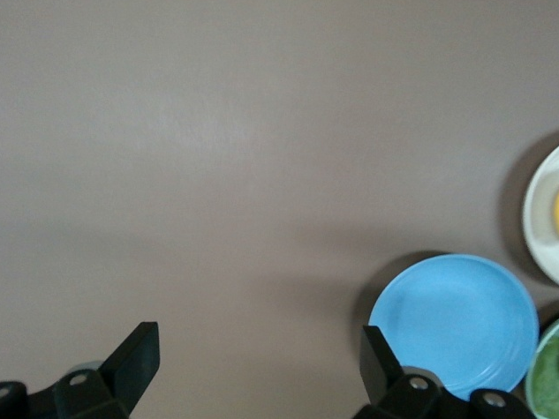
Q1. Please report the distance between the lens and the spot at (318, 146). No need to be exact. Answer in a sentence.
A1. The scene depth at the spot at (318, 146) is 16 inches.

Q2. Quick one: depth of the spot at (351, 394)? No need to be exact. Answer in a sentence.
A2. As far as I can tell, the spot at (351, 394) is 17 inches from the camera.

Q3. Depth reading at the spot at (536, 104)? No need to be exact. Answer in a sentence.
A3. Looking through the camera, the spot at (536, 104) is about 15 inches away.

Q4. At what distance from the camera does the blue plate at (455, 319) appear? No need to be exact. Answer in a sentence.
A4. The range from the camera to the blue plate at (455, 319) is 16 inches.

